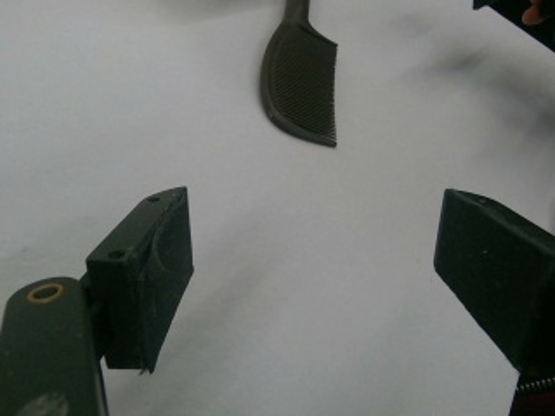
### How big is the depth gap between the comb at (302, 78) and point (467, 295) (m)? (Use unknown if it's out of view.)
0.154 m.

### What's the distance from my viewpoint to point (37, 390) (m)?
0.046 m.

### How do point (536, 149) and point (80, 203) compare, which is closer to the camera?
Point (80, 203).

